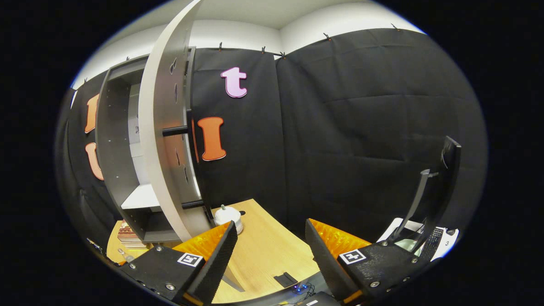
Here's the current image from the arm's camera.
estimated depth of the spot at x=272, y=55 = 44.1 inches
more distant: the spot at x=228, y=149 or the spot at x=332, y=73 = the spot at x=228, y=149
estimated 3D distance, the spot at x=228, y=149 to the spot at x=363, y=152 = 33.7 inches
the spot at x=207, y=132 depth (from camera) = 35.9 inches
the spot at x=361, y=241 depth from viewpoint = 3.1 inches
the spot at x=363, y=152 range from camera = 26.3 inches
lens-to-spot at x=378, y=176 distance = 23.4 inches
